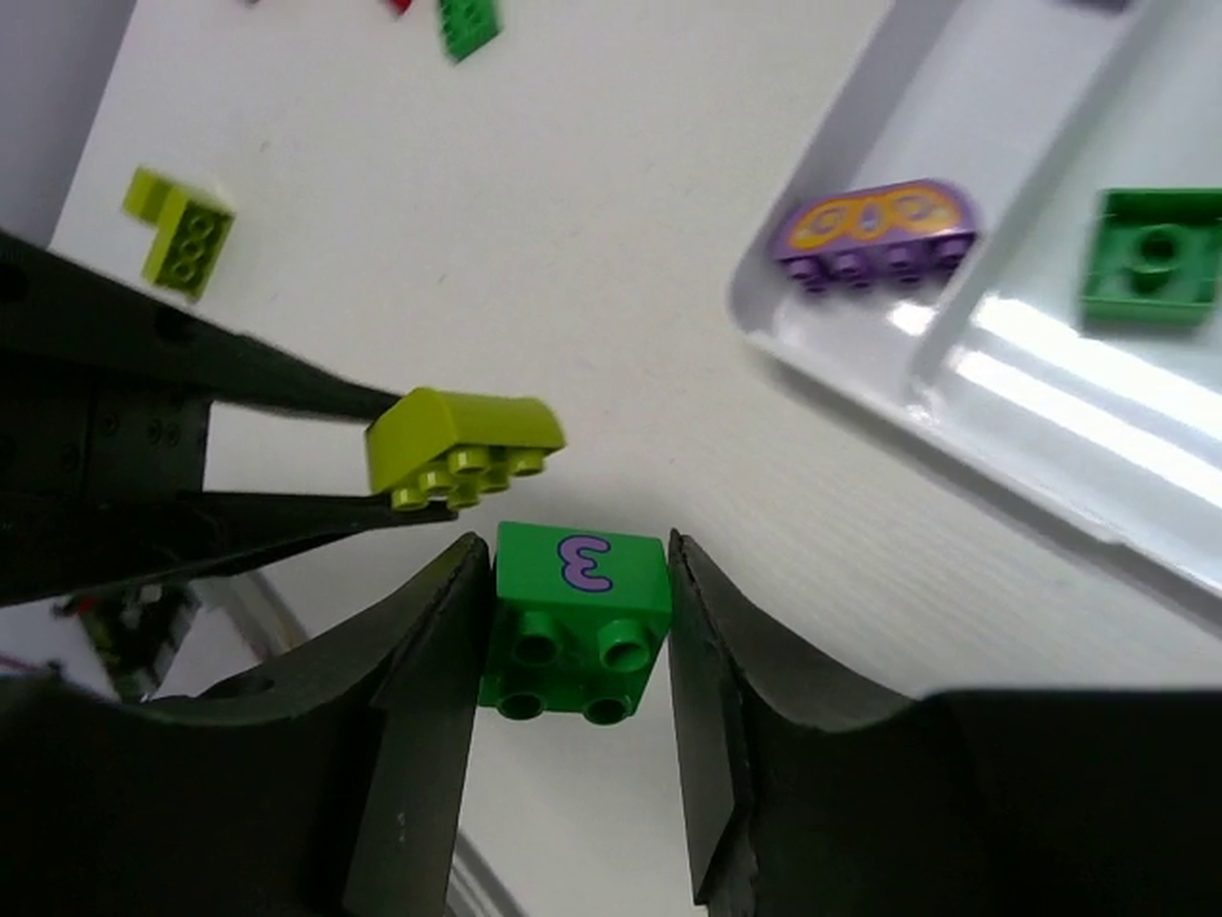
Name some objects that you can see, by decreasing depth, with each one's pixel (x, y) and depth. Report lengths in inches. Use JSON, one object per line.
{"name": "purple toy block", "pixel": [904, 234], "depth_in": 8.9}
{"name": "white divided tray", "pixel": [1110, 444], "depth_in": 8.6}

